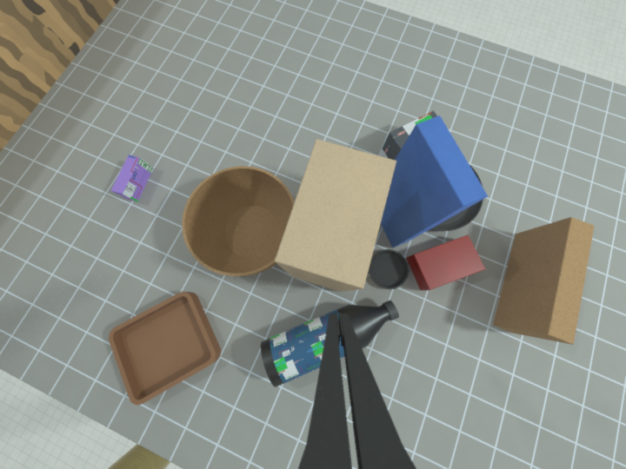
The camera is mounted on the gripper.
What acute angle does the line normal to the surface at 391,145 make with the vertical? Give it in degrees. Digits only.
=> 89
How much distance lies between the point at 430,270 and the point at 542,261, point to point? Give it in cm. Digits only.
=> 16.0
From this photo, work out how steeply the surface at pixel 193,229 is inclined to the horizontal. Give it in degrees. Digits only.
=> 82
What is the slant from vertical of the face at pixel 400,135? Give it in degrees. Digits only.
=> 90
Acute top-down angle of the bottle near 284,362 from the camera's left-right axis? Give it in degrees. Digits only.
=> 22
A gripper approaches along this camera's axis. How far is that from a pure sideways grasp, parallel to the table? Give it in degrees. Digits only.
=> 77
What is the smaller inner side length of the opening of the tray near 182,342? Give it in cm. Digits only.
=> 11.3
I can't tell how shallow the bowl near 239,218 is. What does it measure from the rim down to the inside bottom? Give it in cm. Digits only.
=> 8.3
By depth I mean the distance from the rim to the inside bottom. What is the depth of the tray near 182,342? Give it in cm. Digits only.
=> 1.9
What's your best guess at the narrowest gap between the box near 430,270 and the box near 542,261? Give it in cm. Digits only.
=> 5.7
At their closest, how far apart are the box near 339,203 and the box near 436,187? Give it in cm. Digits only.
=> 3.4
